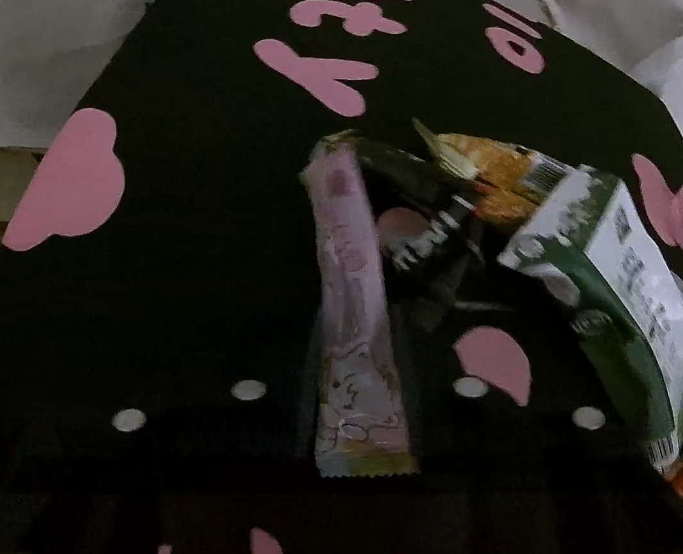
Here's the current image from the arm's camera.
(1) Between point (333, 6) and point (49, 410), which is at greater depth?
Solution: Point (333, 6).
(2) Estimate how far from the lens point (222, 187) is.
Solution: Around 14.8 centimetres.
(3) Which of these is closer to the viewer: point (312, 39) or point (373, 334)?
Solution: Point (373, 334).
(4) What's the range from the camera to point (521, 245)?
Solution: Around 12.5 centimetres.
